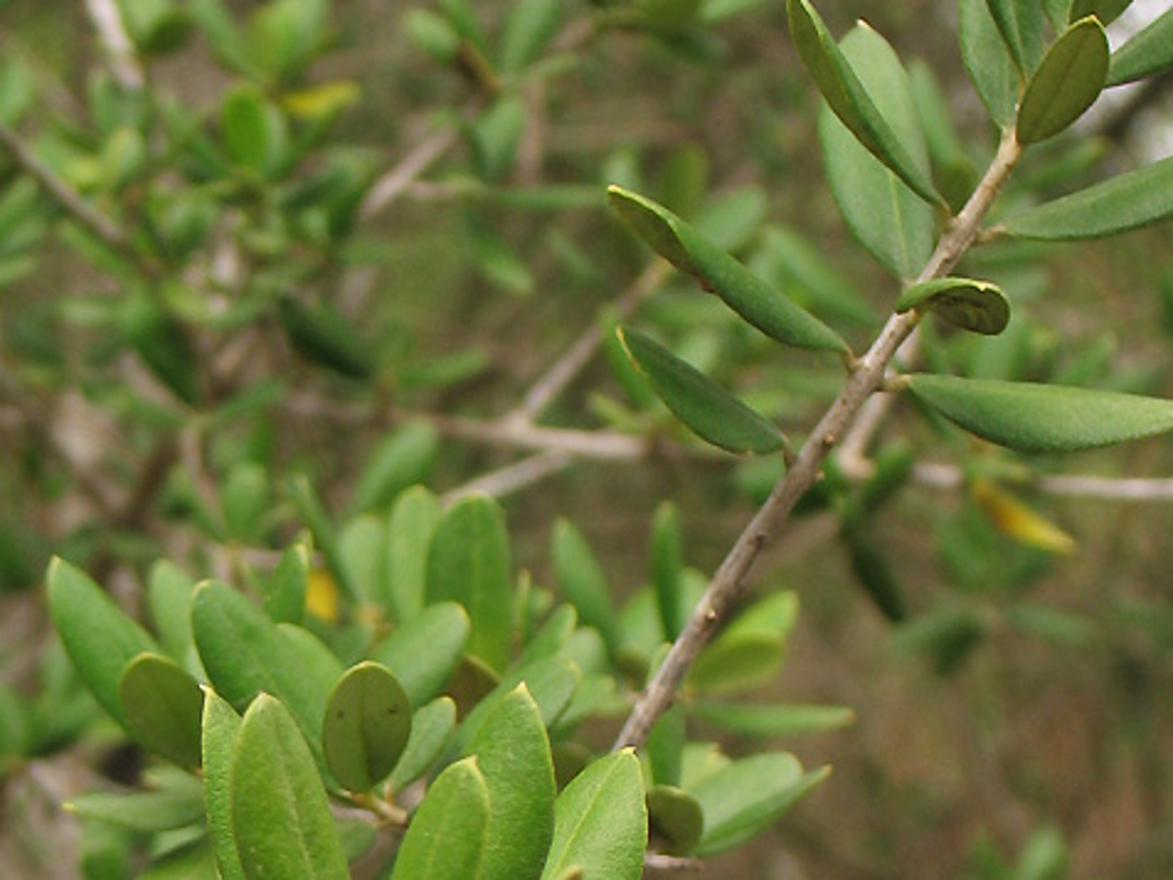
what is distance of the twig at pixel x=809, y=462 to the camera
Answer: Roughly 15.7 cm.
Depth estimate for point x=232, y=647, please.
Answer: 16.6 cm from the camera.
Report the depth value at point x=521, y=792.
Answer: I'd estimate 14.2 cm.
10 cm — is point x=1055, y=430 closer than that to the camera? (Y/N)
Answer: N
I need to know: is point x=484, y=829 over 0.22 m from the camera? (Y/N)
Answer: N
